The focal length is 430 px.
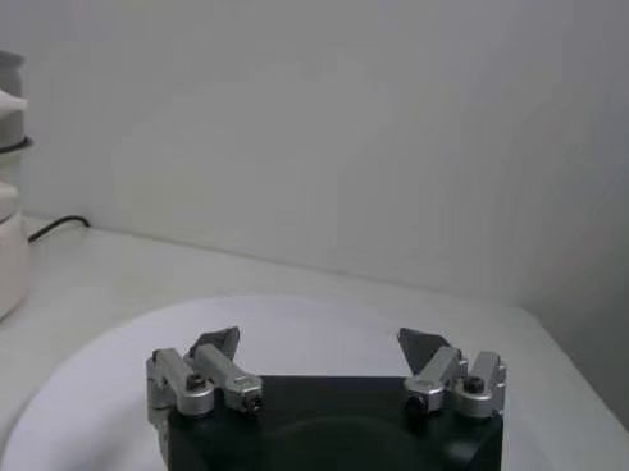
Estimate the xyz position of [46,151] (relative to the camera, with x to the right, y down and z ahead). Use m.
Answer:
(-0.389, -0.122, 0.601)

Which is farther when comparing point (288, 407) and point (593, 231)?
point (593, 231)

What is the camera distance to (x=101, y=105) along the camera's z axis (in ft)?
1.860

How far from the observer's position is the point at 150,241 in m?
0.595

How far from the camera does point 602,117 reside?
1.542ft

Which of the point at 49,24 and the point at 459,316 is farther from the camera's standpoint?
the point at 49,24

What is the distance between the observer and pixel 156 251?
0.561 m

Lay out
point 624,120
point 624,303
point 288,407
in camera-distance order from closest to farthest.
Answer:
point 288,407
point 624,120
point 624,303

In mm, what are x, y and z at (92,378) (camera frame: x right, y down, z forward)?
(-145, 93, 269)

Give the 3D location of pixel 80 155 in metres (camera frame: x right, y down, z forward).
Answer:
(-0.335, -0.114, 0.594)

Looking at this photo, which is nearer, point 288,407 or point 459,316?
point 288,407

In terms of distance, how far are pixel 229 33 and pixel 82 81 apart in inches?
8.63

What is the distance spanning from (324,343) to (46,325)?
244mm

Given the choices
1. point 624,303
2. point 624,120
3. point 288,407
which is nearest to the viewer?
point 288,407

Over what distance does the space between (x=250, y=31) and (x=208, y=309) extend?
1.112 ft

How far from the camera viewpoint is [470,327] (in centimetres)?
47.1

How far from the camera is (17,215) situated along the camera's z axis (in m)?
0.363

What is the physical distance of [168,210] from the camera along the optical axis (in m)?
0.594

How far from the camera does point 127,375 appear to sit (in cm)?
28.5

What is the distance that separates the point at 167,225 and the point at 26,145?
0.874 feet

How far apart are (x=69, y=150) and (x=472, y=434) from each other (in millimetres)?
638

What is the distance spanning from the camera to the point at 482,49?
0.472m

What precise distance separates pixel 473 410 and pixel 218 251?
1.596ft
